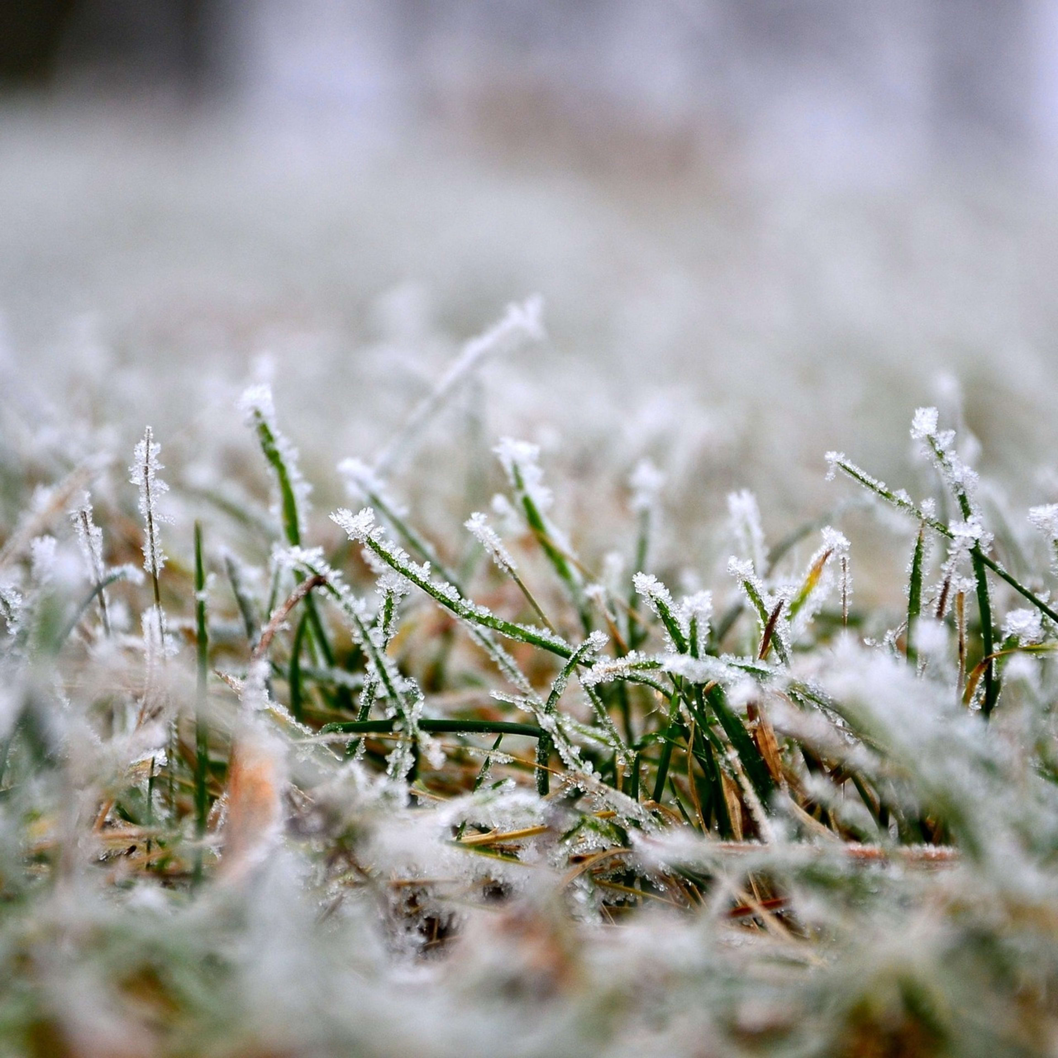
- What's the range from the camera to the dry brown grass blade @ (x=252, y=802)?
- It's 0.115 m away.
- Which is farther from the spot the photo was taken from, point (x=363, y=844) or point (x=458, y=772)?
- Probably point (x=458, y=772).
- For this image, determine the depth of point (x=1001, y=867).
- Roughly 0.098 m.
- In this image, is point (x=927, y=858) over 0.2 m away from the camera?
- No.
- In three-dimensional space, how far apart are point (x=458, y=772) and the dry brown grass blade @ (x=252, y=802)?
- They're about 0.032 m apart.
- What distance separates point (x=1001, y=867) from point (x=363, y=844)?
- The distance is about 0.055 m.
